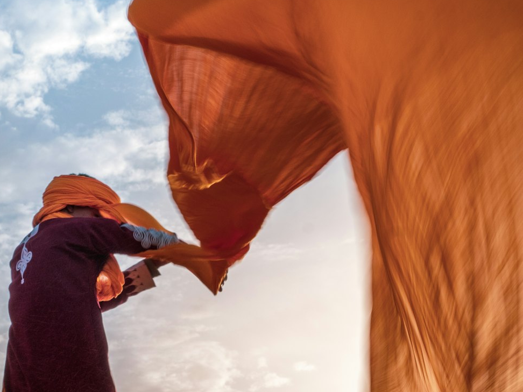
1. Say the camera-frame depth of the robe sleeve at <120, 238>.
16 feet
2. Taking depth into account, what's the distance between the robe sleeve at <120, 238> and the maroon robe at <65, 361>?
2 feet
